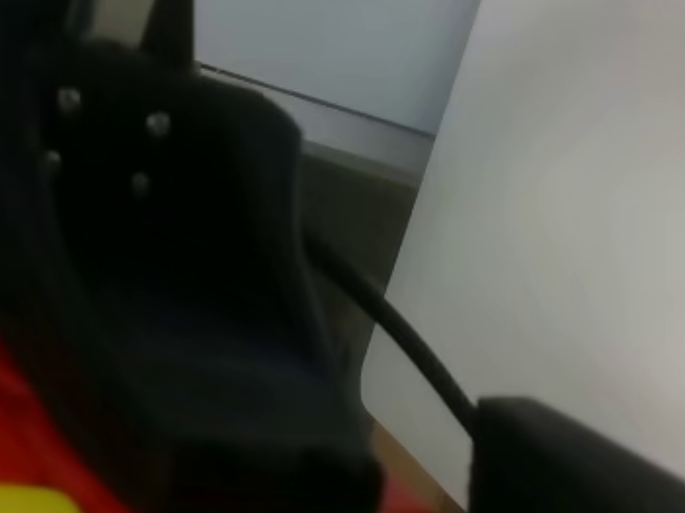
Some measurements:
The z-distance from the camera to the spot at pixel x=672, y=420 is 60.5 cm.
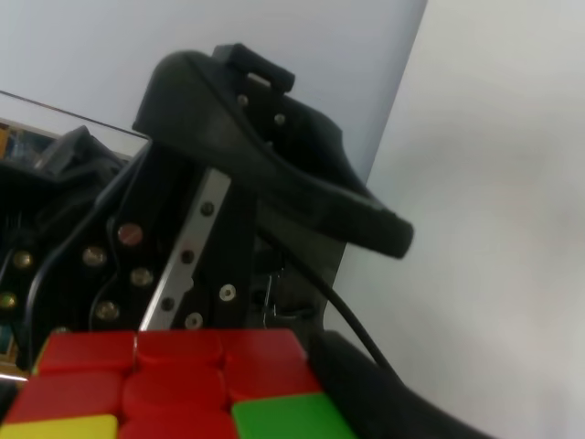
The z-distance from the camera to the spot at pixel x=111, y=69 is 76.6 cm.
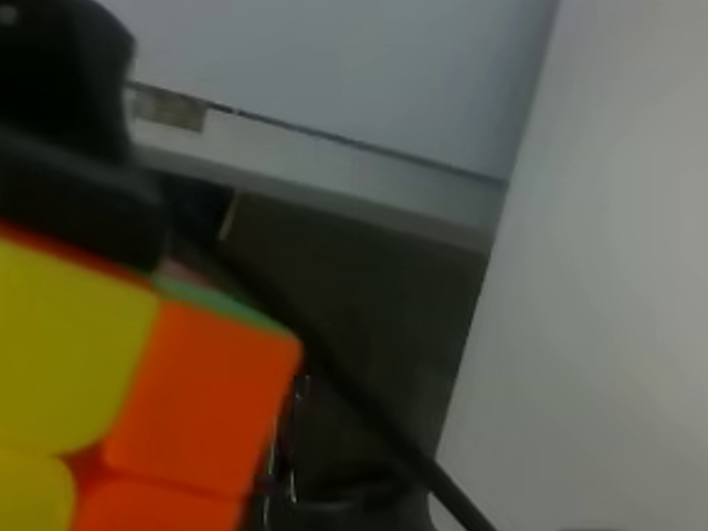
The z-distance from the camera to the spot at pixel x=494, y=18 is 94.7 cm.
